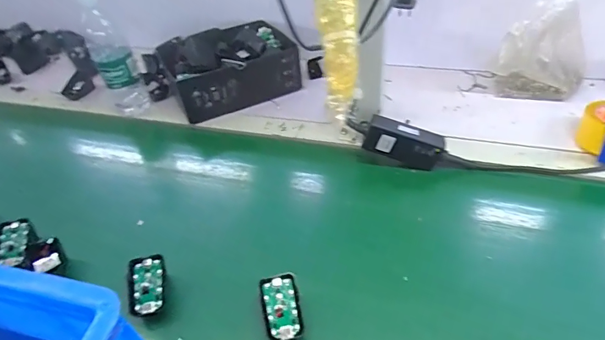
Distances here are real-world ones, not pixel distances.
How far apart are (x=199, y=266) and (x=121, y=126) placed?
0.343 m

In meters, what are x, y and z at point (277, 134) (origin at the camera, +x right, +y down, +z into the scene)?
(-0.044, -0.063, 0.711)

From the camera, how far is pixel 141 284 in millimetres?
477

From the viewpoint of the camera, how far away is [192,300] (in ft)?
2.585

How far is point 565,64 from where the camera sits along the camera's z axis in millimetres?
688

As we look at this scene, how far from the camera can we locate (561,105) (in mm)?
693

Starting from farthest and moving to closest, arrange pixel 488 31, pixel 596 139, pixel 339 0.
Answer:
pixel 488 31, pixel 596 139, pixel 339 0

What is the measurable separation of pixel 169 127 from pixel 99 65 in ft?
0.703

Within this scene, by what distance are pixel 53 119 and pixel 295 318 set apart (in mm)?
623

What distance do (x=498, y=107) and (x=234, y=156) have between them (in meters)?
0.509

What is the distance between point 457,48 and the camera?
0.763 meters

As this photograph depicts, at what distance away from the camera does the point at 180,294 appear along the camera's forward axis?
0.782 m

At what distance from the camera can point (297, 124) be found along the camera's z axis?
2.402 feet

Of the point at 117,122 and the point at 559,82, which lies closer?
the point at 559,82

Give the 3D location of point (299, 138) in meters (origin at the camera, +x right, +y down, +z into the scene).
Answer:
(-0.005, -0.054, 0.690)

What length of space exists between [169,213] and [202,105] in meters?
0.221

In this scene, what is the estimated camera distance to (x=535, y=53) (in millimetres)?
670

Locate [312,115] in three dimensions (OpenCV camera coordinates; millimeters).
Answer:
(19, -108, 791)

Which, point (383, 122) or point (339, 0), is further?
point (383, 122)

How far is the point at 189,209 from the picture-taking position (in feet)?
2.600

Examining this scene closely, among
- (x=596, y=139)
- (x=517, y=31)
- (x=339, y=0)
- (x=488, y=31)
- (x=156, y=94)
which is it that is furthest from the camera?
(x=156, y=94)

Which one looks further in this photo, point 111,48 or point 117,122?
point 117,122

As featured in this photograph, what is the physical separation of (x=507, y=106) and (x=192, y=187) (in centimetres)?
60.2
